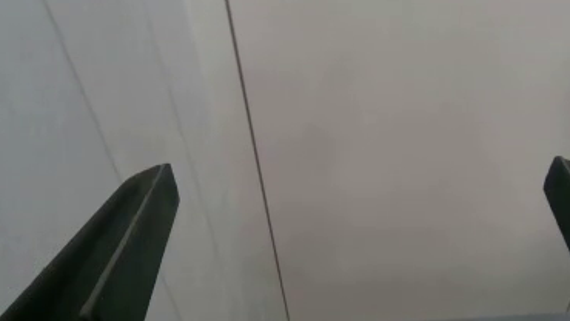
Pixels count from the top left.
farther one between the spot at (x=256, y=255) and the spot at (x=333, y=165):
The spot at (x=256, y=255)
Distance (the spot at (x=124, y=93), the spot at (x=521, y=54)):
15 inches
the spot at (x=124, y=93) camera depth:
13 inches
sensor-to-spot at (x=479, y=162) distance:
23 inches
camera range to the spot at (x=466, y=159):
23 inches
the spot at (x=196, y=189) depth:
19 inches
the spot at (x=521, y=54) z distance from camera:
19 inches
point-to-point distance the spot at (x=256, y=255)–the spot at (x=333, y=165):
7 inches
